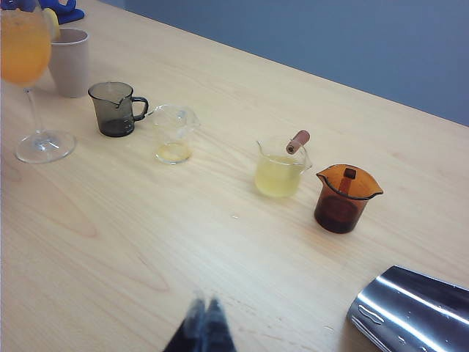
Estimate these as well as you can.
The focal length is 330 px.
Width-wise, the cup at (x=113, y=99) comes in at 0.072 m.
Of the bright orange juice at (x=25, y=33) and the cup at (x=113, y=99), nearest the camera position is the bright orange juice.
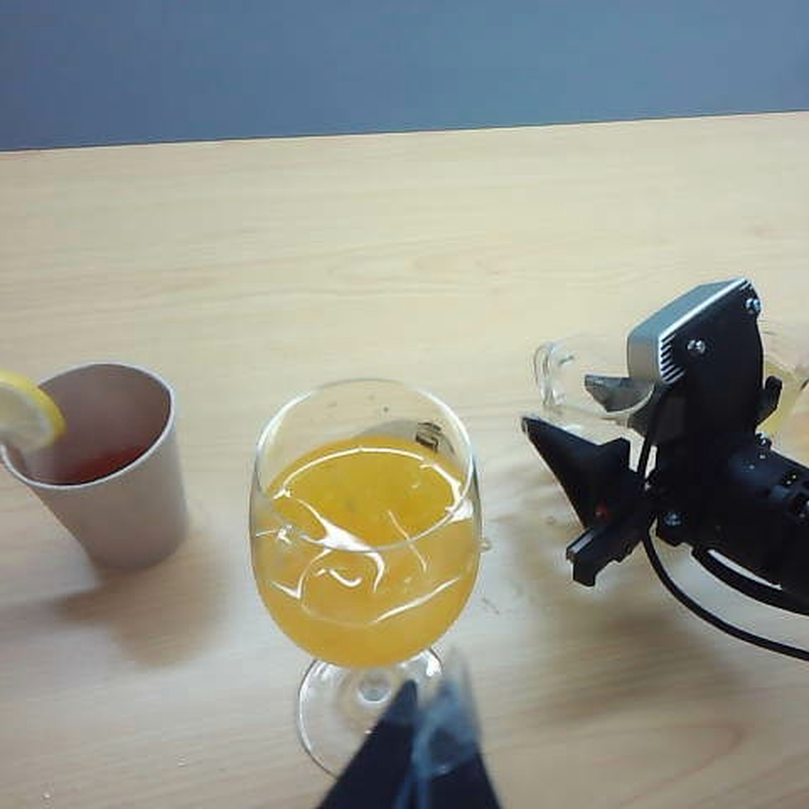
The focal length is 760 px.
Width-wise, the orange juice at (x=363, y=526) comes in at 0.072 m.
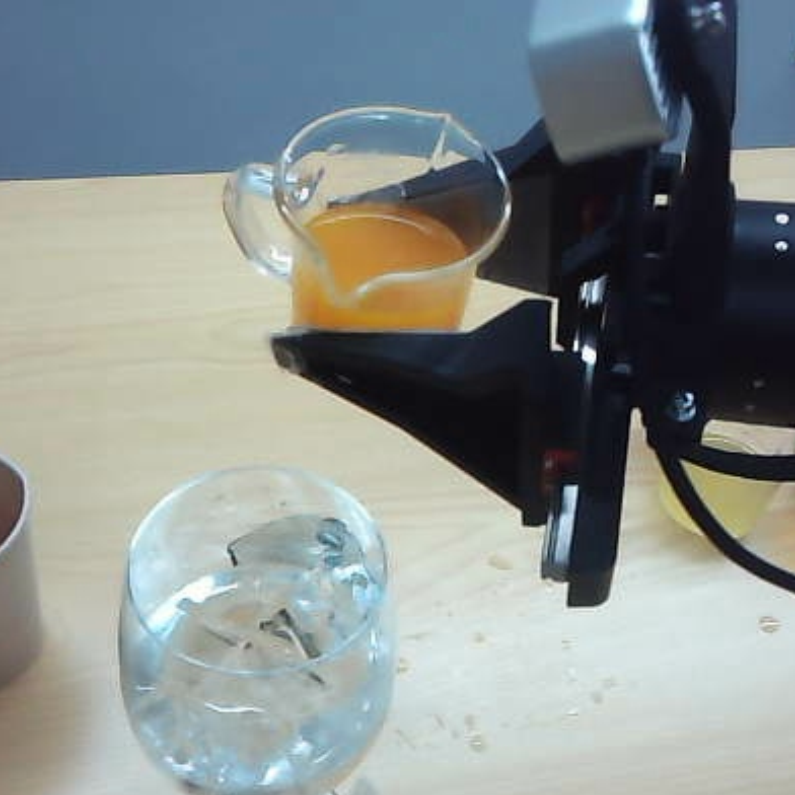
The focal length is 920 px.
Width-wise, the measuring cup at (x=380, y=211) comes in at 0.078 m.
